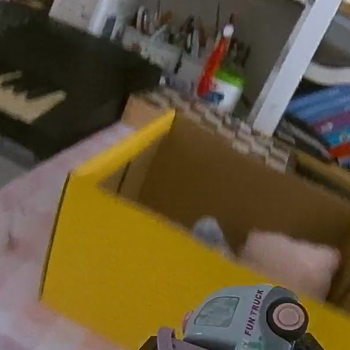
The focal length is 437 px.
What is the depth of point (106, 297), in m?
0.295
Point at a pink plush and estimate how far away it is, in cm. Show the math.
Location: (291, 260)
Opposite edges: (243, 247), (333, 277)
Apparent span = √((333 − 243)² + (277 − 247)²) = 95 px
True span ≈ 9.5 cm
Depth = focal length × true span / apparent span = 437 × 9.5 / 95 = 43.7 cm
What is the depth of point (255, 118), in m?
0.760
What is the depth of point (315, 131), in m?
0.827
